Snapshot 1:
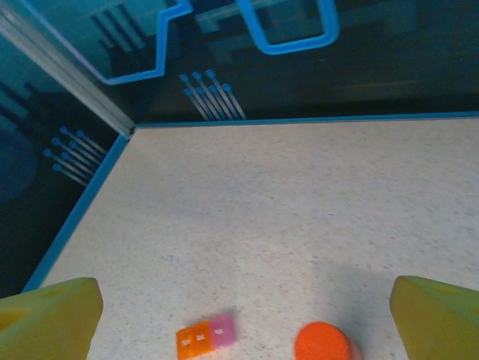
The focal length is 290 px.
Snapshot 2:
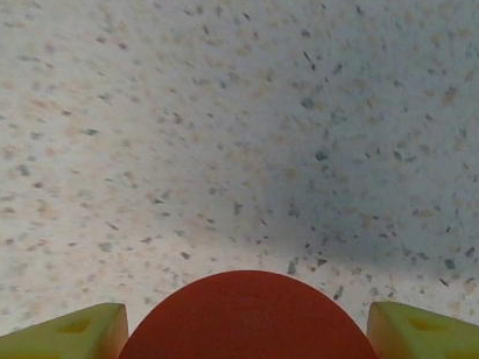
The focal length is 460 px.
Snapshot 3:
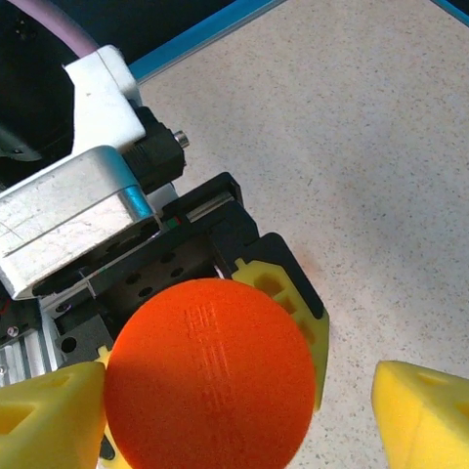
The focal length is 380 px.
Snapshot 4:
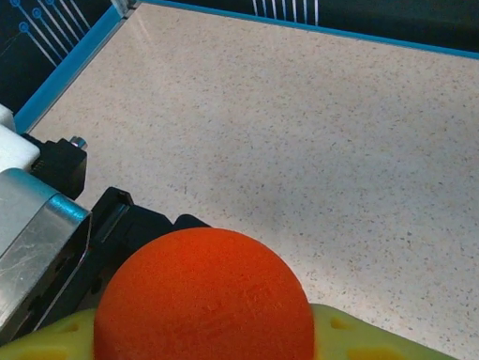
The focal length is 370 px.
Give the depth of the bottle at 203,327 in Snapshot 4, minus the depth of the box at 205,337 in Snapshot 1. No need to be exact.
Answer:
-337 mm
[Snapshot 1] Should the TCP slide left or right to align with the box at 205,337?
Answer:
left
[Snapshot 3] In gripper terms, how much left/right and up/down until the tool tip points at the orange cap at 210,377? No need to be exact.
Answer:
left: 7 mm, up: 7 mm
